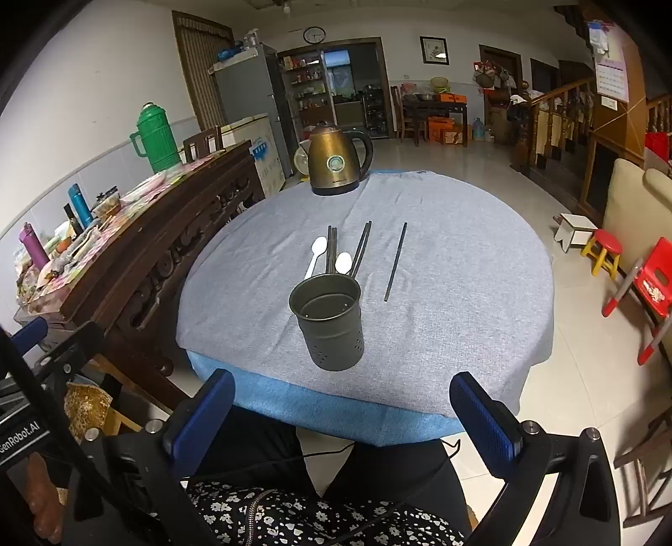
Measured along its longest side, the holder at (328, 321) is about twelve centimetres.
The distance from the camera to the holder at (328, 321) is twenty-six centimetres.
The holder at (328, 321) is approximately seven centimetres in width.
